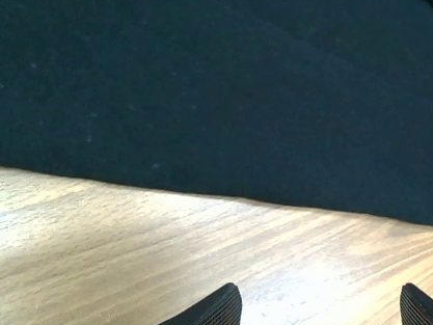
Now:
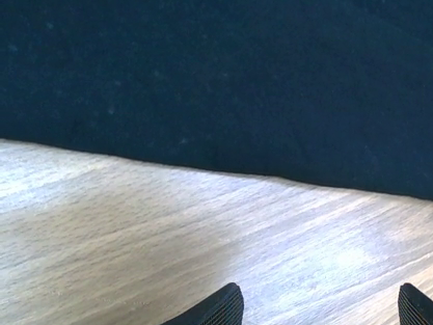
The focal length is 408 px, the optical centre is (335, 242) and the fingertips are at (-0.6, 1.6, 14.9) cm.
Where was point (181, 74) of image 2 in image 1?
[153, 106]
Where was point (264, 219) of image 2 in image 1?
[232, 236]
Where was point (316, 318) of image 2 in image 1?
out of view
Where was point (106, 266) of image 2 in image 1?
[82, 281]
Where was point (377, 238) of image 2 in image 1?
[339, 253]
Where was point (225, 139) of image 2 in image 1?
[195, 164]
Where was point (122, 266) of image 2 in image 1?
[97, 281]
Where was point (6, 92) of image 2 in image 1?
out of view
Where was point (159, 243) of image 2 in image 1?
[133, 259]
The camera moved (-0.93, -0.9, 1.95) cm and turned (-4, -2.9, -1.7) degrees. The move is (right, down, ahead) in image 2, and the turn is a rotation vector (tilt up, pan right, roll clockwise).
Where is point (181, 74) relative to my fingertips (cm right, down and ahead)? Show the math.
Same point in image 1: (153, 106)
Lens distortion: small
Without the rotation = (153, 106) rotated by (4, 2.9, 1.7) degrees = (177, 72)
Parallax in x = 177 − 181 = -4 px, too small to triangulate
Estimated depth ≈ 18.2 cm
Right of the camera ≈ -7.0 cm
Down from the camera ≈ -7.6 cm
Offset = (right, down, depth) − fingertips = (-7.0, -7.6, 18.2) − (-0.6, 1.6, 14.9) = (-6.4, -9.2, 3.3) cm
Between the fingers? no
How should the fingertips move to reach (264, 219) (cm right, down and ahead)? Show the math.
Same point in image 1: (232, 236)
Lens distortion: small
Without the rotation = (232, 236) rotated by (4, 2.9, 1.7) degrees = (254, 205)
Parallax in y = 205 − 219 = -14 px
Pixels from centre = 205 − 242 = -37 px
Depth = (focal length × move down − pixels from centre × move ahead) ÷ parallax = (408 × (-0.9) − (-37) × 1.95) ÷ (-14) = (-367.2 − (-72.15)) ÷ (-14) = -295.05 ÷ (-14) = 21.1 cm
Right of the camera = (x − centre x) × depth ÷ focal length = (264 − 335) × 21.1 ÷ 408 = -3.7 cm
Down from the camera = (y − centre y) × depth ÷ focal length = (219 − 242) × 21.1 ÷ 408 = -1.2 cm
Offset = (right, down, depth) − fingertips = (-3.7, -1.2, 21.1) − (-0.6, 1.6, 14.9) = (-3.1, -2.8, 6.2) cm
Between the fingers? no
